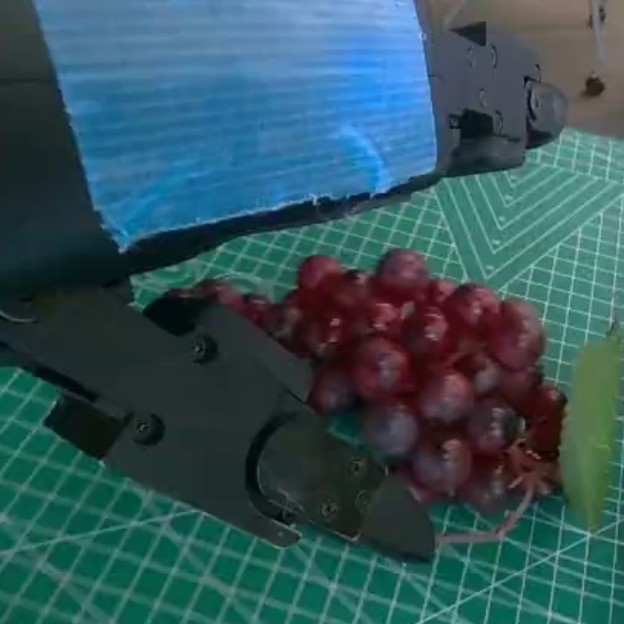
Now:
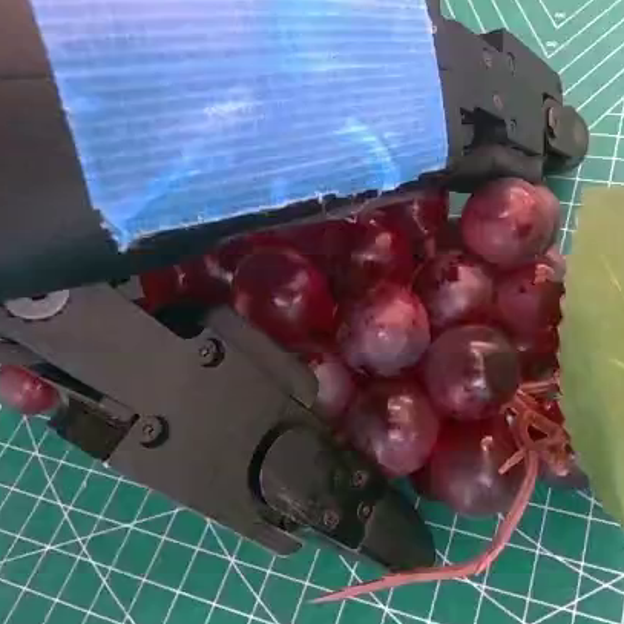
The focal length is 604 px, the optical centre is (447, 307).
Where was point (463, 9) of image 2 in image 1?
hidden
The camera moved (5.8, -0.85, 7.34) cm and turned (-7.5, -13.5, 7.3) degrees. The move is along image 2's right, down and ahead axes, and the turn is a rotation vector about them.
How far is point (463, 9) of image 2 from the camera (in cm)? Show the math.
Match in image 1: hidden, so can't triangulate
Depth ≈ 25.0 cm
